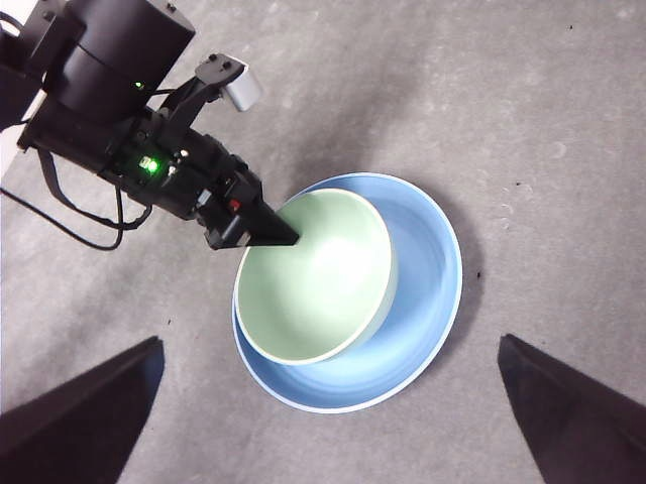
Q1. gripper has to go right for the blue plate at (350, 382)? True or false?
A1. True.

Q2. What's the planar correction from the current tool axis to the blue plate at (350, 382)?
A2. Right: 1.4 centimetres and down: 14.9 centimetres.

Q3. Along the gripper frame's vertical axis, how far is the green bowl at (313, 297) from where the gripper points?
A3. Down: 10.9 centimetres.

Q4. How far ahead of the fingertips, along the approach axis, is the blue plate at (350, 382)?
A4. Approx. 17.3 centimetres.

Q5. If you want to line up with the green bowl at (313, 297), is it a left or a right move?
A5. Left.

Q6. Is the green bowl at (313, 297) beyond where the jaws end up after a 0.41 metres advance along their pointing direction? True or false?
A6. False.

